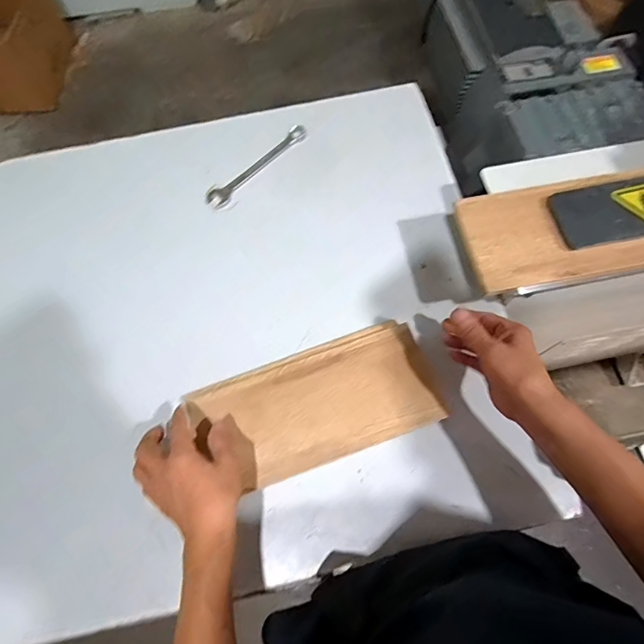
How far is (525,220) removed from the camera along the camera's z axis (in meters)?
0.52

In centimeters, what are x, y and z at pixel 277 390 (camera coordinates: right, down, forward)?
(-5.6, 8.5, 52.8)

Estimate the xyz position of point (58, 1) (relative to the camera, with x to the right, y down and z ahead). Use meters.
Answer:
(-1.295, -1.579, 2.084)

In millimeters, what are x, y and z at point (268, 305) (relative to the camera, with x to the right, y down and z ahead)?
(-99, -31, 784)

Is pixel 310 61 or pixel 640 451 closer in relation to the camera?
pixel 640 451

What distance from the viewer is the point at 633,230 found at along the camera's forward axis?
0.50m

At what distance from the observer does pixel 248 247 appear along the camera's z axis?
77.4cm

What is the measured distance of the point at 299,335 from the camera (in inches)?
30.85

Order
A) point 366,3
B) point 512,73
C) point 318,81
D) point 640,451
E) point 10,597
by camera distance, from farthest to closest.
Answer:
point 318,81 → point 366,3 → point 512,73 → point 10,597 → point 640,451

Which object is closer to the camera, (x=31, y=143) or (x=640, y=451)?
(x=640, y=451)

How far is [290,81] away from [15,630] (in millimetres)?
2352

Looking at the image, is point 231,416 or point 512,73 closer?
point 231,416

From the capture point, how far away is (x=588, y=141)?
0.61 m

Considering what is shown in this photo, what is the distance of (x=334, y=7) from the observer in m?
2.04

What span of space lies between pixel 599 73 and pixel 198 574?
856 mm

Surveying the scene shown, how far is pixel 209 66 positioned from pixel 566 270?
6.988 ft

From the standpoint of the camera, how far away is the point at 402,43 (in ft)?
6.68

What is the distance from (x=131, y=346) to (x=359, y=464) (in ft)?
1.36

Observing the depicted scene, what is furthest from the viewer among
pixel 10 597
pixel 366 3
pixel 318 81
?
pixel 318 81

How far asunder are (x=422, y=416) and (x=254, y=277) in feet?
1.35

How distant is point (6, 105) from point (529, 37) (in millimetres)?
2246

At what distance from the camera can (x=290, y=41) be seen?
2.10 m

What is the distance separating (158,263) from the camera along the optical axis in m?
0.73
